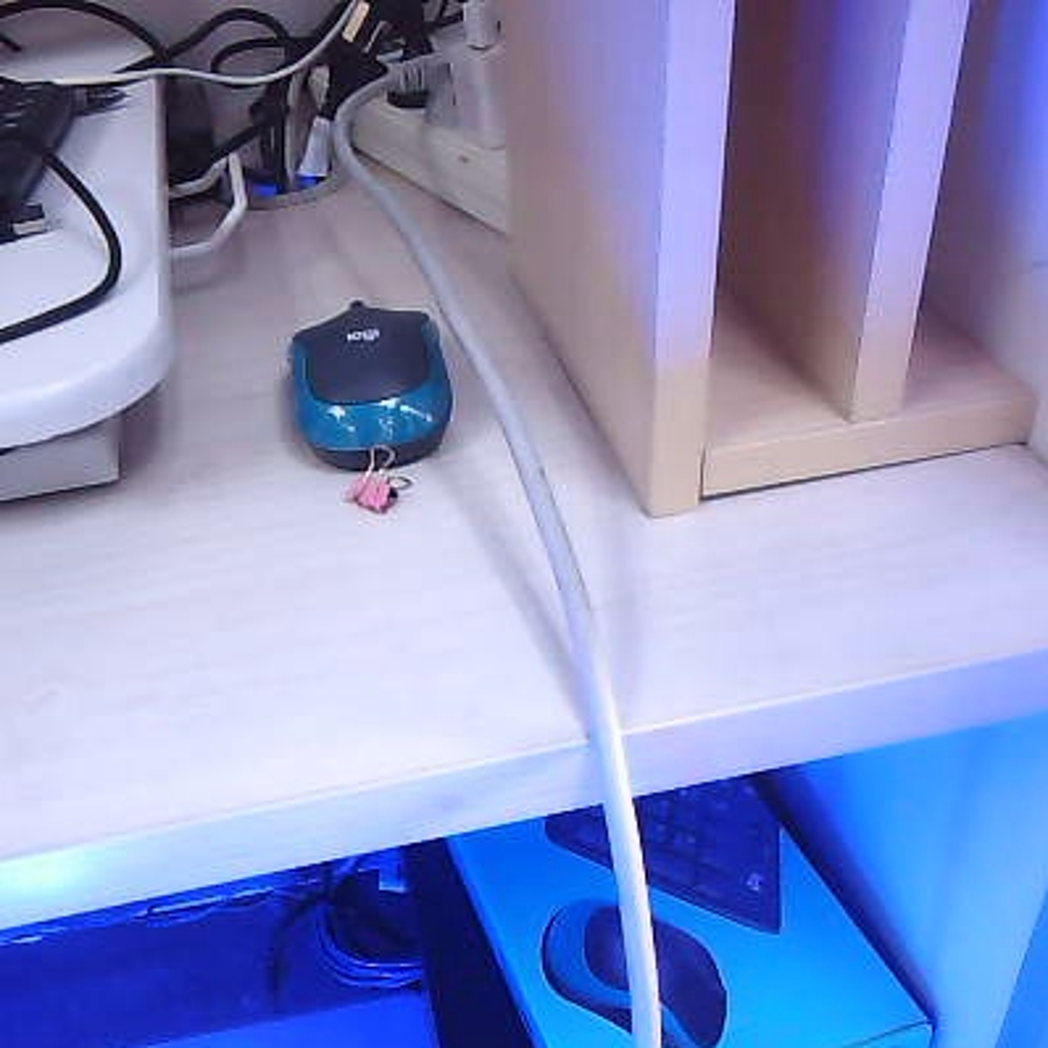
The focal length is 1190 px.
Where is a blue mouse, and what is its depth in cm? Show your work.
Location: (369, 375)
Edges: (295, 395), (447, 374)
Size in the image = √((447 − 295)² + (395 − 374)²) = 153 px
Real size ≈ 5.3 cm
Depth = focal length × real size / size in the image = 1190 × 5.3 / 153 = 41.2 cm
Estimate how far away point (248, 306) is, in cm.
52.9
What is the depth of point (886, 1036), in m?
0.513
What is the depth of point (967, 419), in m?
0.366
